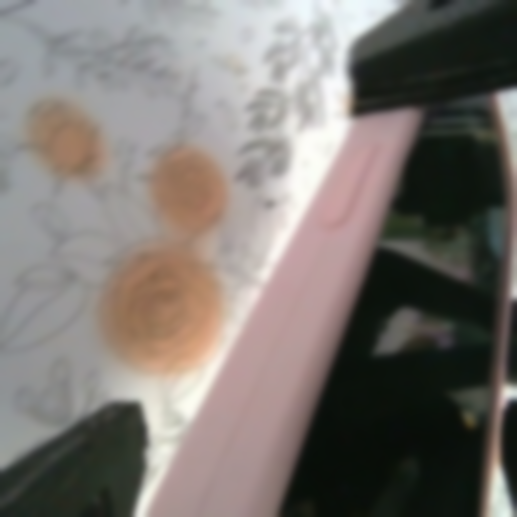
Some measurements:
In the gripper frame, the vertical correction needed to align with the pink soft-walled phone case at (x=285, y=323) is 44 millimeters up.
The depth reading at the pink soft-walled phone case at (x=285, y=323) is 50 millimeters.
